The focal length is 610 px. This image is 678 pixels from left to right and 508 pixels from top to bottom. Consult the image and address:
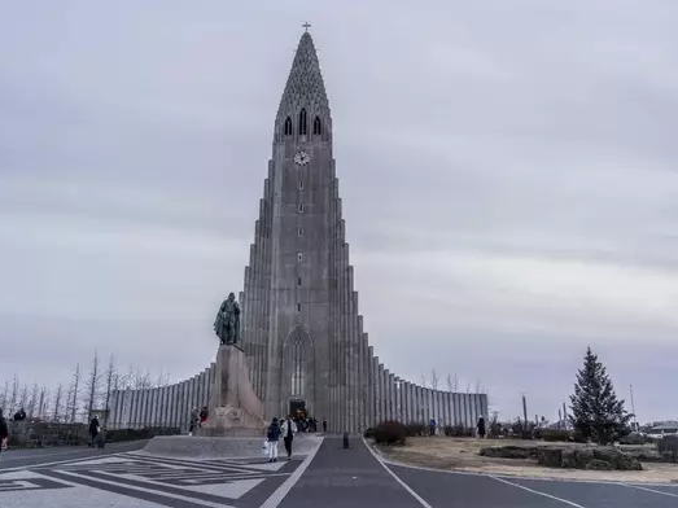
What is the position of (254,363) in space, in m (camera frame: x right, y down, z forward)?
(-8.56, 11.09, 61.77)

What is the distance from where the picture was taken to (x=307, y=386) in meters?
61.5

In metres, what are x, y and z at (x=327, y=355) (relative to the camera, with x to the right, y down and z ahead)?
(-1.21, 10.27, 61.96)

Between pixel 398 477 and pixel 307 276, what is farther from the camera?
pixel 307 276

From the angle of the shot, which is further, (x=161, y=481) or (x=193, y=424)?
(x=193, y=424)

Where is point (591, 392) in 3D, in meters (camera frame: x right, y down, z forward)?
(21.05, 11.52, 52.31)

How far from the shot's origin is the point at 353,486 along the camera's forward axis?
13.9m

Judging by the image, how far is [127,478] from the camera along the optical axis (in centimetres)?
1481

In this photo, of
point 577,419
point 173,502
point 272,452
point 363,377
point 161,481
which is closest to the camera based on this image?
point 173,502

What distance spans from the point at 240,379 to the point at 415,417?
4086 cm

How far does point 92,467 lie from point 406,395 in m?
50.6

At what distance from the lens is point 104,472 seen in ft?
54.1

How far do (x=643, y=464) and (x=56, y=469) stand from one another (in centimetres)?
2123

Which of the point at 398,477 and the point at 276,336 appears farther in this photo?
the point at 276,336

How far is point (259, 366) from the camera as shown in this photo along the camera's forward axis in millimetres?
61676

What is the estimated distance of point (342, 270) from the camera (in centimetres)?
6485

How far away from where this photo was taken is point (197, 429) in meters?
29.3

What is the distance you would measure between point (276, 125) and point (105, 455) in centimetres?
5273

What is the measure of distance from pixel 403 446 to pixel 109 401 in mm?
44831

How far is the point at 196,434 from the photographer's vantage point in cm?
2938

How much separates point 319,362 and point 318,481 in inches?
1857

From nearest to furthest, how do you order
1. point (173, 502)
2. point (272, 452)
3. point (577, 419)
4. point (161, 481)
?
point (173, 502), point (161, 481), point (272, 452), point (577, 419)

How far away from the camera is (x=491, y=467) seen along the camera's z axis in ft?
67.3
